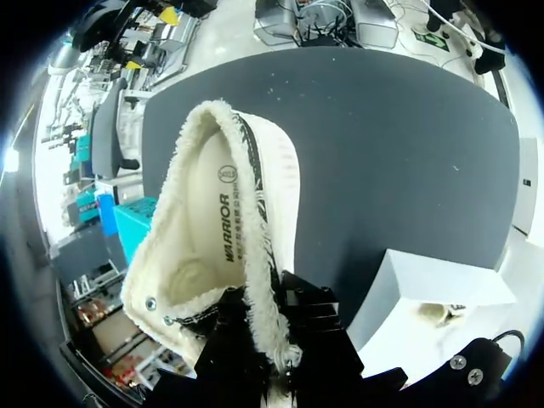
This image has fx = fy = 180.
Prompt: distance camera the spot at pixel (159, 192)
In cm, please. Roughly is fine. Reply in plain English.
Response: From the viewpoint of this photo, the spot at pixel (159, 192) is 53 cm away.

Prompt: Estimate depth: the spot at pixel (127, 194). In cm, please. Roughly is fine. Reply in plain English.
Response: Seen from the camera, the spot at pixel (127, 194) lies at a depth of 102 cm.

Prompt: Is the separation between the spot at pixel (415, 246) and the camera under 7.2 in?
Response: No

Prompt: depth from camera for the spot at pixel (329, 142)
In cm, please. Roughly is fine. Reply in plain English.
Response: Relative to the camera, the spot at pixel (329, 142) sits at a depth of 29 cm.

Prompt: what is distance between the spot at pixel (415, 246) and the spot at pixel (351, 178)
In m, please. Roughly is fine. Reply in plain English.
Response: The spot at pixel (351, 178) lies at a distance from the spot at pixel (415, 246) of about 0.18 m.

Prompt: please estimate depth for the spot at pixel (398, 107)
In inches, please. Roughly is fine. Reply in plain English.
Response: The spot at pixel (398, 107) is at a depth of 9 in.

